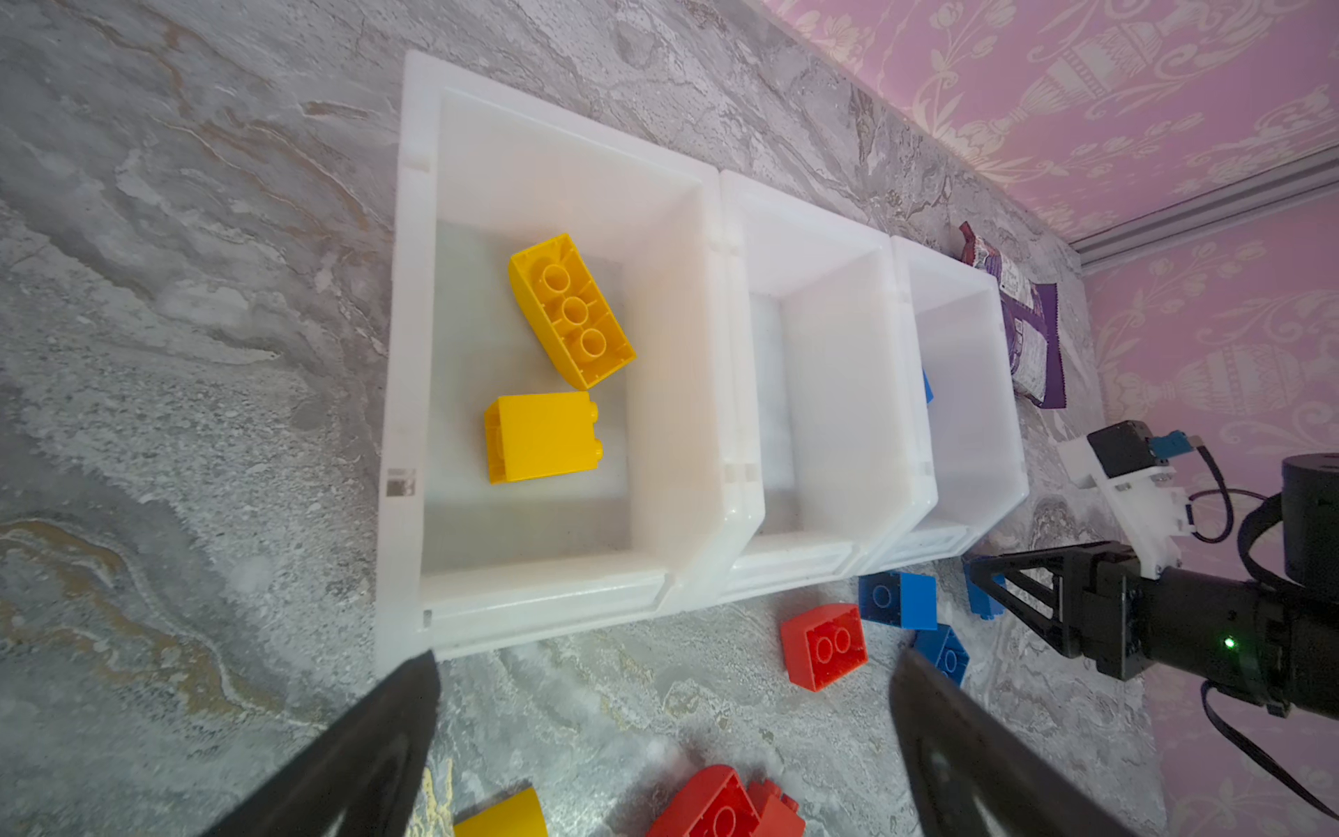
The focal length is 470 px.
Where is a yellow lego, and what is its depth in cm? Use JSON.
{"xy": [565, 306], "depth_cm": 21.9}
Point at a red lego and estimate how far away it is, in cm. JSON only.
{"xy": [825, 635], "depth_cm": 27.6}
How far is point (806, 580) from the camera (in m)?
0.255
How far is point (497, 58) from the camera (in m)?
0.246
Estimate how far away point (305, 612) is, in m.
0.171
